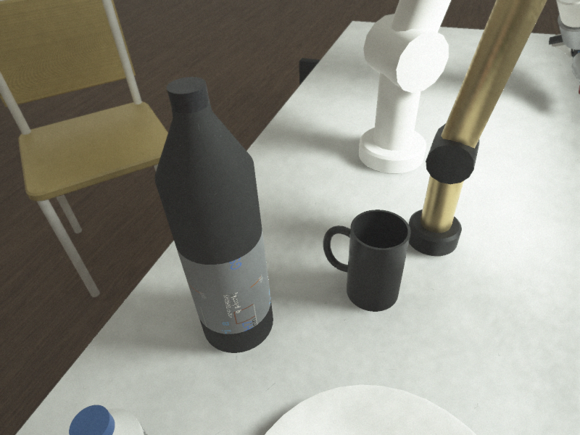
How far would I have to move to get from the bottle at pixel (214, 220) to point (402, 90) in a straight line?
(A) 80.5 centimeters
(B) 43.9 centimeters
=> (B)
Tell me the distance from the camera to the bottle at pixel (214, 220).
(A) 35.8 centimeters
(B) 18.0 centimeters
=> (A)
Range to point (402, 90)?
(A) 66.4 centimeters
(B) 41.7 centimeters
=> (A)
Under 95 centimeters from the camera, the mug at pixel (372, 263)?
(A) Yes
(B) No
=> (A)
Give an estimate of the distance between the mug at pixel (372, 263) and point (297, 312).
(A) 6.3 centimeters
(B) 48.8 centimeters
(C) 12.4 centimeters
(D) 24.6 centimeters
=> (C)
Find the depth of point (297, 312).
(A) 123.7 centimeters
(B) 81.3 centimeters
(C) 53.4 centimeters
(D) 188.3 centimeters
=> (C)
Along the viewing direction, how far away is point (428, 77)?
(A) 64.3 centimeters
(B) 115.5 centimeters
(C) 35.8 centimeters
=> (A)
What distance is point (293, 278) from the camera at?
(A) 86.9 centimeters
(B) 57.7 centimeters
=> (B)
